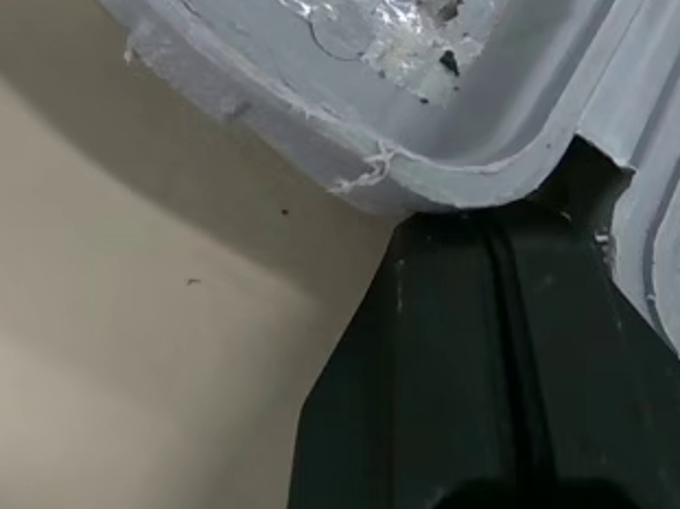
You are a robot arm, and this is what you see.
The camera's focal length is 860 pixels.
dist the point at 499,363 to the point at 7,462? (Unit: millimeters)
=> about 48 mm
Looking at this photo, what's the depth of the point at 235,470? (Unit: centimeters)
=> about 9.2 cm
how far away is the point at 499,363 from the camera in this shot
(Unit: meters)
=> about 0.066 m
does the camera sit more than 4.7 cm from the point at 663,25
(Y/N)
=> Y
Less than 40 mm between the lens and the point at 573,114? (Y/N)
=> N
